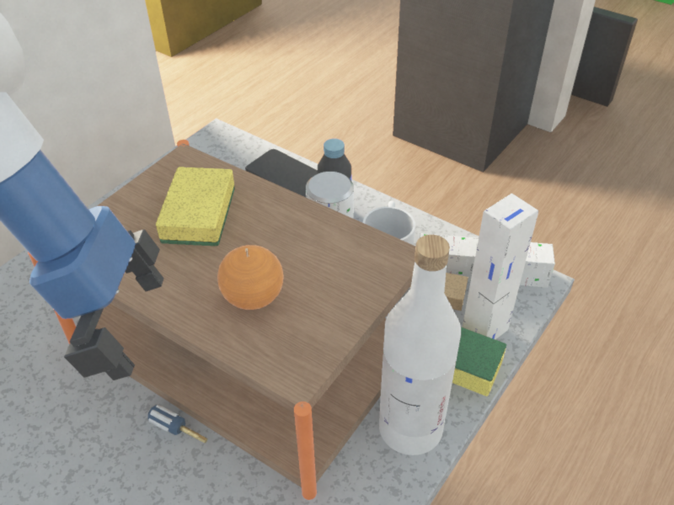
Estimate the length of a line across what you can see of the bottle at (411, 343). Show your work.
True size ≈ 7.2 cm
Edges: (384, 342), (457, 347)
Size in pixels = √((457 - 384)² + (347 - 342)²) = 73 px
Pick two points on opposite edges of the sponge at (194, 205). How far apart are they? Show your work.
True size ≈ 7.3 cm
Edges: (166, 198), (226, 214)
Size in pixels = √((226 - 166)² + (214 - 198)²) = 62 px
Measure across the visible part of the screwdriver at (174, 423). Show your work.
True size ≈ 7.9 cm
Edges: (149, 410), (206, 441)
Size in pixels = √((206 - 149)² + (441 - 410)²) = 65 px
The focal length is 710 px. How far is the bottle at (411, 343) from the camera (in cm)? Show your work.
Depth = focal length × true size / size in pixels = 710 × 7.2 / 73 = 70.0 cm
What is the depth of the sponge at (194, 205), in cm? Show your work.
Depth = focal length × true size / size in pixels = 710 × 7.3 / 62 = 83.6 cm
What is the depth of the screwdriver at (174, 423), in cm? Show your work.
Depth = focal length × true size / size in pixels = 710 × 7.9 / 65 = 86.3 cm
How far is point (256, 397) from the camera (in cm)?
85.1
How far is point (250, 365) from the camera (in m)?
0.70
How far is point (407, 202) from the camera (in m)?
2.04
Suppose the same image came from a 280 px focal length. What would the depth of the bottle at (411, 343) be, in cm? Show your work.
Depth = focal length × true size / size in pixels = 280 × 7.2 / 73 = 27.6 cm
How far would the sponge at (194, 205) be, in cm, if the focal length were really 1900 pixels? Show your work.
Depth = focal length × true size / size in pixels = 1900 × 7.3 / 62 = 223.7 cm
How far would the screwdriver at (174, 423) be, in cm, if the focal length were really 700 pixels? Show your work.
Depth = focal length × true size / size in pixels = 700 × 7.9 / 65 = 85.1 cm
